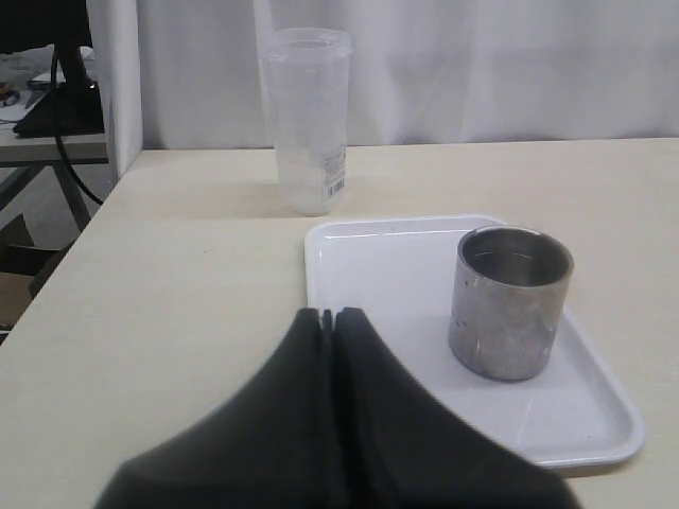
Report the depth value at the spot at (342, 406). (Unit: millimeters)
approximately 96 millimeters
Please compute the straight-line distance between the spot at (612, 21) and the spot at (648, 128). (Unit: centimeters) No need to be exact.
approximately 16 centimeters
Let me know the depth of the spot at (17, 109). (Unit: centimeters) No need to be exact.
approximately 82 centimeters
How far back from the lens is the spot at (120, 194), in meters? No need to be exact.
approximately 0.58 meters
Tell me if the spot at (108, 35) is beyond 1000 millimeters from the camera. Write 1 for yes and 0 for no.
0
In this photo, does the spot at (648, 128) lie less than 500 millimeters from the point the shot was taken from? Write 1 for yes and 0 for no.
0
